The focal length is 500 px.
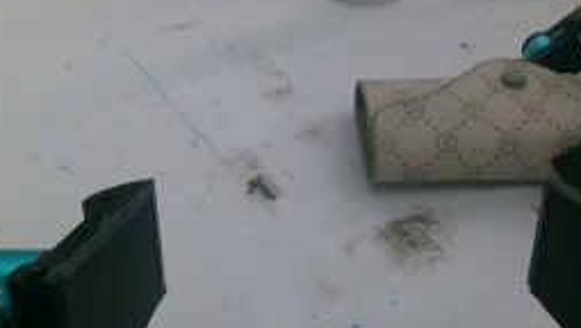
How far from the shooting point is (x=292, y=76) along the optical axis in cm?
27.9

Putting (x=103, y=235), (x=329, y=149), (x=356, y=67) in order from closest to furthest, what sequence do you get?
(x=103, y=235), (x=329, y=149), (x=356, y=67)

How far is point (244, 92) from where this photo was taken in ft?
0.877

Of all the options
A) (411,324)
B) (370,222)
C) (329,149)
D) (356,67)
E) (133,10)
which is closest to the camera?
(411,324)

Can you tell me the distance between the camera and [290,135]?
239mm

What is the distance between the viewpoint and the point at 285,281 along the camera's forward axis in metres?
0.176

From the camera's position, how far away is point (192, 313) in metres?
0.167

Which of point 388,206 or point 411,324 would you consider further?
point 388,206

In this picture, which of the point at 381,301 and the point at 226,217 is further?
the point at 226,217

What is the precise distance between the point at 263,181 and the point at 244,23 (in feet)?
0.484

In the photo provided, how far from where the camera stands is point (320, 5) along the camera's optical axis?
34.6 cm

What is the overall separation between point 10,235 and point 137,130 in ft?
0.246

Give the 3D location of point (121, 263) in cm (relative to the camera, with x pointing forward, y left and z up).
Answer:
(8.5, 2.9, -1.7)

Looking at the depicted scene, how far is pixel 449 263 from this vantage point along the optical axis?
18.2cm

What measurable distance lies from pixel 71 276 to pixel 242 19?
0.284 metres

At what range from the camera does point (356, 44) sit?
1.000 ft

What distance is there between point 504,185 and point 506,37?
0.450 ft

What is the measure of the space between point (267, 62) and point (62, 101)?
0.368 ft

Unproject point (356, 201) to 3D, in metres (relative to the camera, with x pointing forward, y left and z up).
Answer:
(0.206, -0.028, -0.016)

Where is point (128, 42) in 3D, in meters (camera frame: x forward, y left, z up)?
(0.310, 0.098, 0.074)

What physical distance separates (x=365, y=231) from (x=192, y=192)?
75 mm

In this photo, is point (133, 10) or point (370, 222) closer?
point (370, 222)

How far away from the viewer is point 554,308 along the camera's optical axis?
0.309 feet
